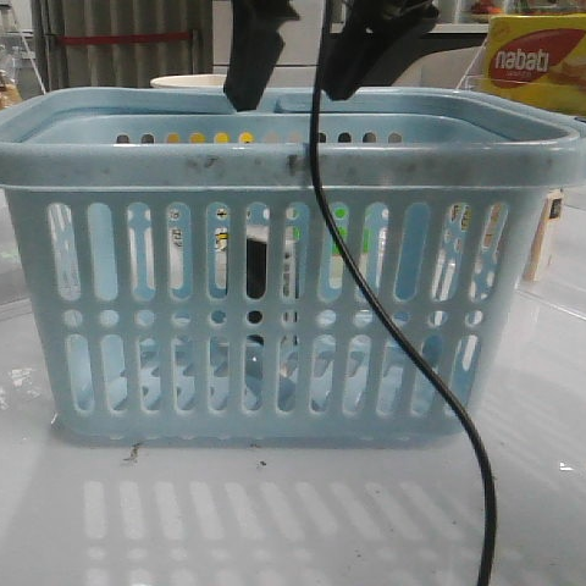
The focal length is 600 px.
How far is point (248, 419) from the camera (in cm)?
34.4
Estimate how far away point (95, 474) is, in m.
0.339
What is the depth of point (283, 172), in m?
0.259
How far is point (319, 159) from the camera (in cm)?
25.5
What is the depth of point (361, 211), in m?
0.285
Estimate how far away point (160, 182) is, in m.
0.261
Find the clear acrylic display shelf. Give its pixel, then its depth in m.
(573, 261), 0.622 m
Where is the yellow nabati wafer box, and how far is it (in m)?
(567, 64), 0.586 m
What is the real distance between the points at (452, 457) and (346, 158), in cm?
19.7
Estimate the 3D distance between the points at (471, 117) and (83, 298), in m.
0.293
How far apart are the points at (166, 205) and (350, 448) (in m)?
0.185
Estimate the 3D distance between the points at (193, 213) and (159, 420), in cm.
12.8
